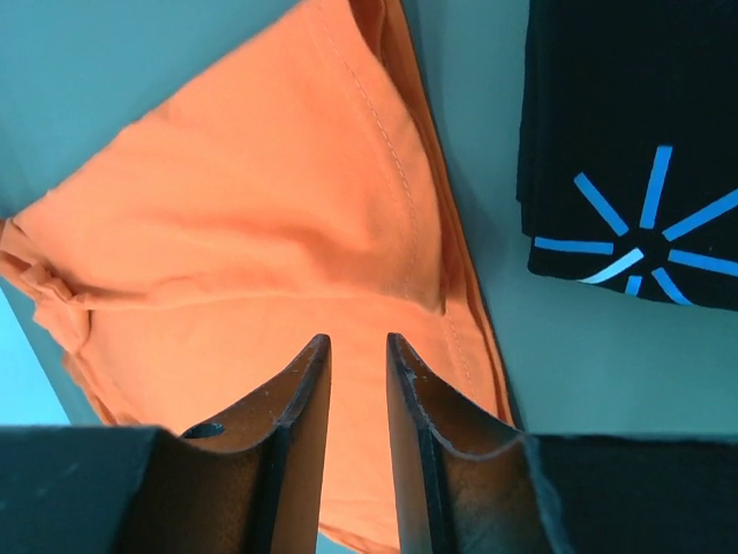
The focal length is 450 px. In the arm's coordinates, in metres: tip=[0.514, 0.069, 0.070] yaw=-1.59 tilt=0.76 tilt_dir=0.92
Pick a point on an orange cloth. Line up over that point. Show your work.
Orange cloth: at (272, 210)
Spot straight below the gripper: (417, 299)
Offset right in the picture: about -0.082 m
Offset up in the picture: about 0.019 m
Picture right, in the arm's axes = (cos(yaw), sin(yaw)) = (cos(-1.59), sin(-1.59)) = (-0.019, -1.000)
Picture up, in the arm's axes = (-sin(yaw), cos(yaw)) = (1.000, -0.019)
Move = offset right * picture right + offset up * picture up = -0.082 * (-0.019, -1.000) + 0.019 * (1.000, -0.019) = (0.021, 0.082) m
New position = tip + move = (0.514, 0.069) + (0.021, 0.082) = (0.535, 0.151) m
Distance to move = sqrt(0.021^2 + 0.082^2) = 0.085 m
Lined up already (within 0.02 m)? 0.085 >= 0.02, so no
